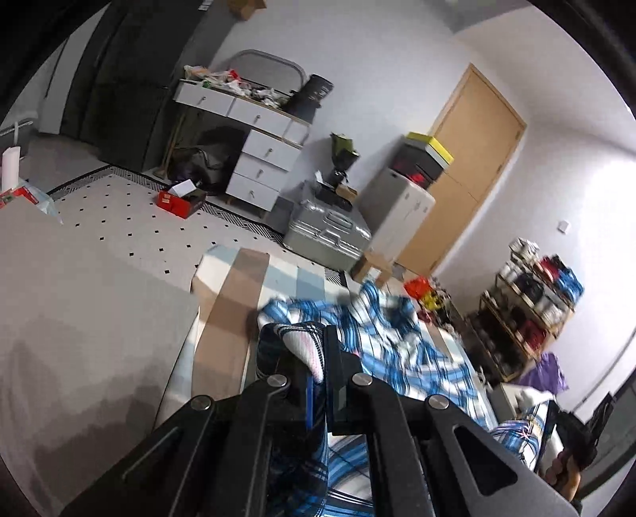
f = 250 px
Where along the depth axis is the white drawer desk seen at 254,139, counting from the camera? [cm] Digits only.
129

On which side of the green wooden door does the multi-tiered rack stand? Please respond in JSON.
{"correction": "The wooden door is light brown, not green.", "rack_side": "right"}

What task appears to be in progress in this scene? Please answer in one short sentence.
A blue and white plaid garment or cloth is being handled, possibly to fold it.

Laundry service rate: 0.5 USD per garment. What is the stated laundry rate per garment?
0.5 USD per garment

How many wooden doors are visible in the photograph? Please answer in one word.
One

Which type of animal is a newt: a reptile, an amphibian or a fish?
An amphibian

Give the depth of the silver suitcase seen at 326,231 relative to the camera. [cm] Digits only.
137

From the cluttered shelf seen at 529,302, how far is the white drawer desk seen at 254,139? [cm] Digits only.
187

The surface at 450,82 is how far from the camera? [cm] Digits only.
145

